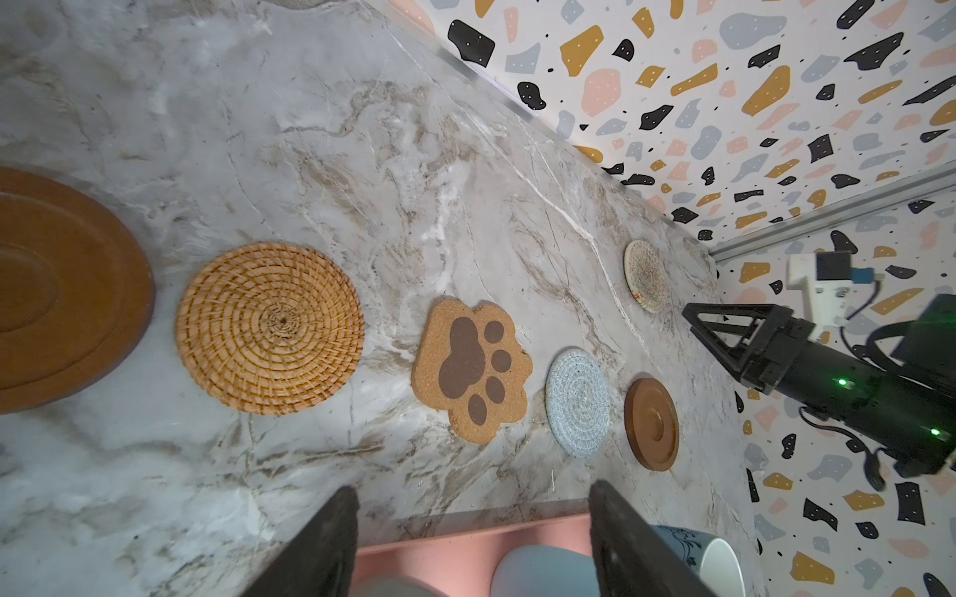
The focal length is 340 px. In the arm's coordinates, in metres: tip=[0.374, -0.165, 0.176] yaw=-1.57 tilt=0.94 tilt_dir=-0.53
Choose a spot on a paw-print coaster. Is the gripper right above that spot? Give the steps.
Paw-print coaster: at (473, 365)
Spot straight below the gripper: (326, 463)
Offset right in the image ≈ 0.112 m
Offset up in the image ≈ 0.069 m
Image right, in the arm's axes = (cos(yaw), sin(yaw)) = (cos(-1.57), sin(-1.57)) = (0.001, -1.000)
Image up, in the arm's axes = (-sin(yaw), cos(yaw)) = (1.000, 0.001)
Move = offset right * image right + offset up * image up = 0.112 * (0.001, -1.000) + 0.069 * (1.000, 0.001) = (0.069, -0.112) m
New position = tip + move = (0.374, -0.165) + (0.069, -0.112) = (0.443, -0.277) m
Length of the move = sqrt(0.069^2 + (-0.112)^2) = 0.132 m
Lined up (within 0.02 m)? 0.132 >= 0.02, so no
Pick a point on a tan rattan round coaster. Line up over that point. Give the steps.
Tan rattan round coaster: at (270, 322)
Spot straight below the gripper: (326, 463)
Offset right in the image ≈ -0.045 m
Offset up in the image ≈ 0.082 m
Image right, in the arm's axes = (cos(yaw), sin(yaw)) = (cos(-1.57), sin(-1.57)) = (0.001, -1.000)
Image up, in the arm's axes = (-sin(yaw), cos(yaw)) = (1.000, 0.001)
Move = offset right * image right + offset up * image up = -0.045 * (0.001, -1.000) + 0.082 * (1.000, 0.001) = (0.082, 0.045) m
New position = tip + move = (0.374, -0.165) + (0.082, 0.045) = (0.456, -0.120) m
Length of the move = sqrt(0.082^2 + 0.045^2) = 0.094 m
Already lined up (within 0.02 m)? 0.094 >= 0.02, so no
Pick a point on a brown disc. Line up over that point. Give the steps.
Brown disc: at (77, 289)
Spot straight below the gripper: (326, 463)
Offset right in the image ≈ -0.130 m
Offset up in the image ≈ 0.085 m
Image right, in the arm's axes = (cos(yaw), sin(yaw)) = (cos(-1.57), sin(-1.57)) = (0.001, -1.000)
Image up, in the arm's axes = (-sin(yaw), cos(yaw)) = (1.000, 0.001)
Move = offset right * image right + offset up * image up = -0.130 * (0.001, -1.000) + 0.085 * (1.000, 0.001) = (0.085, 0.130) m
New position = tip + move = (0.374, -0.165) + (0.085, 0.130) = (0.459, -0.035) m
Length of the move = sqrt(0.085^2 + 0.130^2) = 0.155 m
Already lined up (within 0.02 m)? 0.155 >= 0.02, so no
